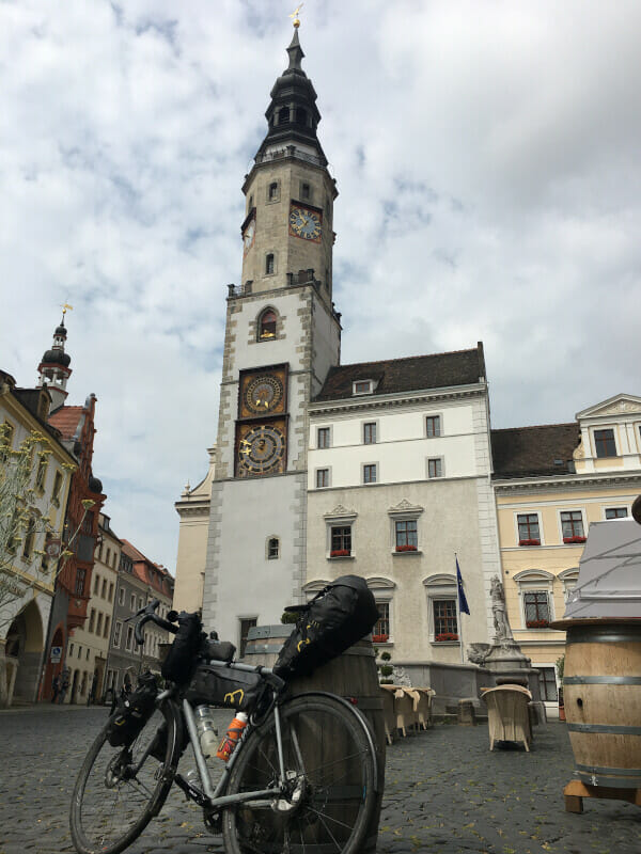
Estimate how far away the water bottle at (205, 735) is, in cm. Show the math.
Opposite edges: (202, 705), (211, 757)
Actual size ≈ 32.3 cm
Size in pixels = √((211 - 202)² + (757 - 705)²) = 53 px
Focal length ≈ 710 px
Depth = focal length × actual size / size in pixels = 710 × 32.3 / 53 = 432.7 cm
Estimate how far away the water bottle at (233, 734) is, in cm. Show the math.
Opposite edges: (244, 712), (220, 760)
Actual size ≈ 30.8 cm
Size in pixels = √((244 - 220)² + (760 - 712)²) = 54 px
Depth = focal length × actual size / size in pixels = 710 × 30.8 / 54 = 405.0 cm
